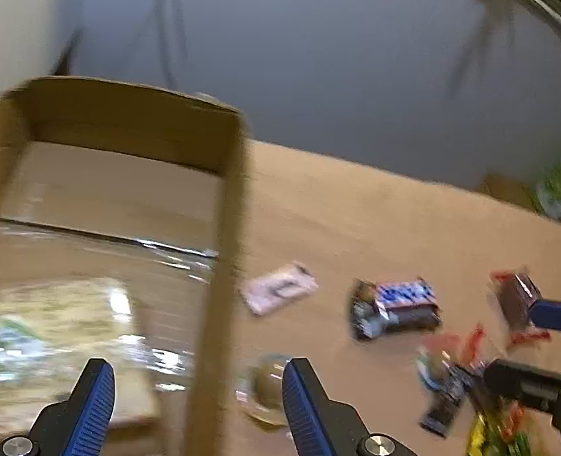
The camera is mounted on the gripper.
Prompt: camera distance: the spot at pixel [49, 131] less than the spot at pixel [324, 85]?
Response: yes

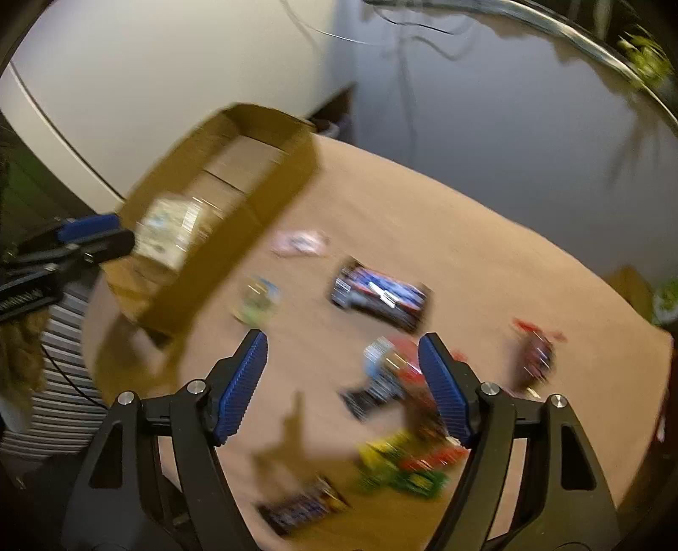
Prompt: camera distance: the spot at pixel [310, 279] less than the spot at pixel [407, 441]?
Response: no

